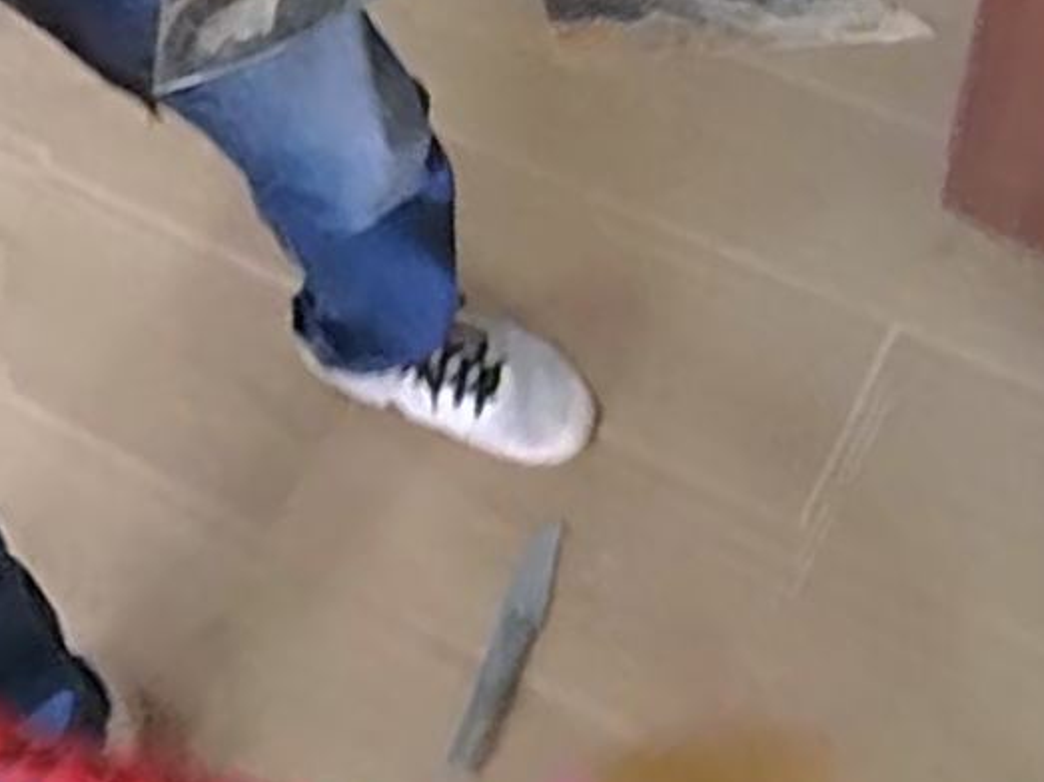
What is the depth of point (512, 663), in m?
1.052
